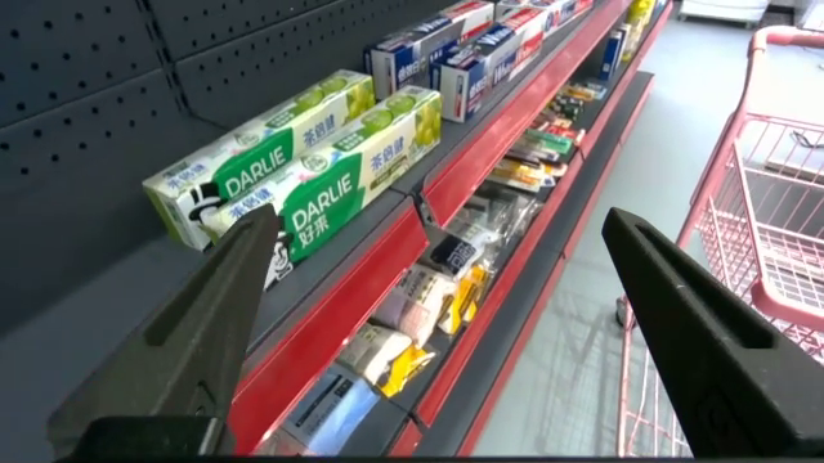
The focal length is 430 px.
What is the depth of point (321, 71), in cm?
61.3
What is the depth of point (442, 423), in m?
1.023
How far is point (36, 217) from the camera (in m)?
0.363
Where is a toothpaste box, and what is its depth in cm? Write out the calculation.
Pixel: (330, 181)
Edge pixels: (313, 149), (356, 213)
Apparent size = sqrt((356 - 313)^2 + (213 - 149)^2) = 77 px
Physical size ≈ 5.7 cm
Distance from the camera = focal length * physical size / apparent size = 430 * 5.7 / 77 = 31.8 cm
